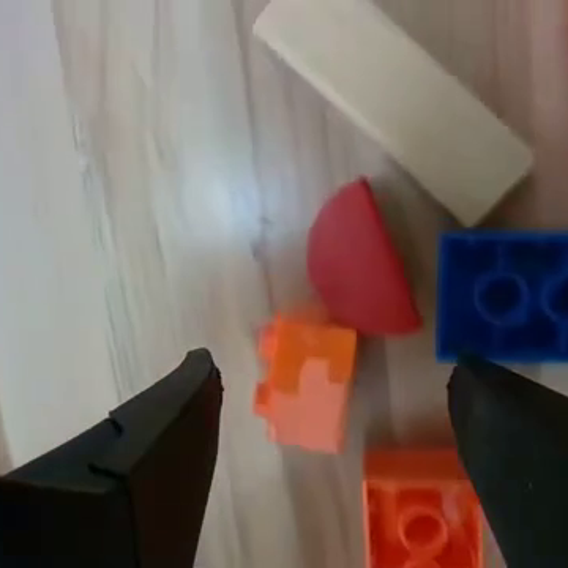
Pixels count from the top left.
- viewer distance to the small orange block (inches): 4.8
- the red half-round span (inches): 1.3
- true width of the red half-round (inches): 0.9
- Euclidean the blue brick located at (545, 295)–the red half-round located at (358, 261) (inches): 1.8
